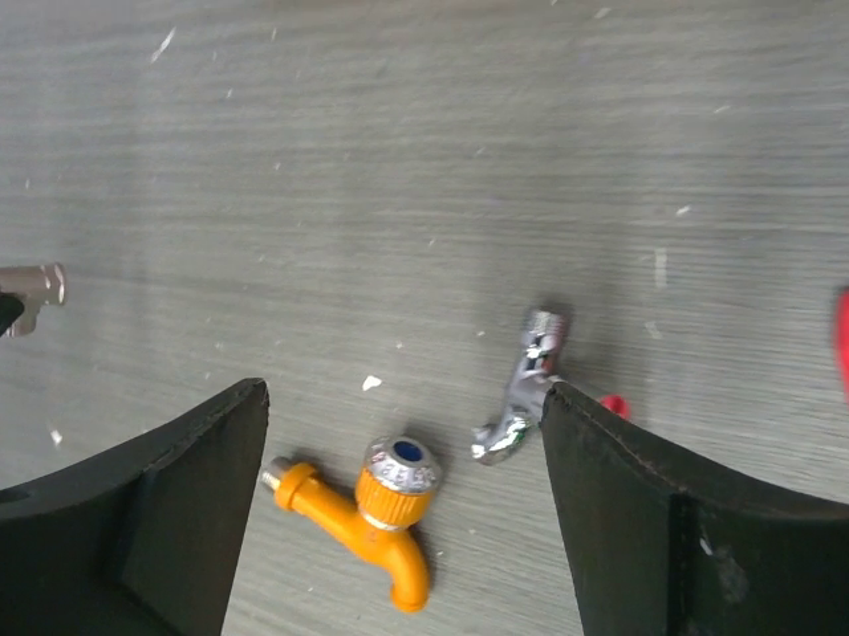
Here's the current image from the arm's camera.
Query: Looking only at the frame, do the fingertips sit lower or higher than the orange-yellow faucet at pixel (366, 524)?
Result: The fingertips are higher in the frame.
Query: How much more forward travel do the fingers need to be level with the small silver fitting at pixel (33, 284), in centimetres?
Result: Approximately 14.2 cm.
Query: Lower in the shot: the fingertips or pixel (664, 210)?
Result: The fingertips are lower in the shot.
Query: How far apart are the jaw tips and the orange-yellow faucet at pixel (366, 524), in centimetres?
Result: The orange-yellow faucet at pixel (366, 524) is 16.2 cm away.
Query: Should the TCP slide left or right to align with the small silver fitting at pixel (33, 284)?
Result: Looks like left.
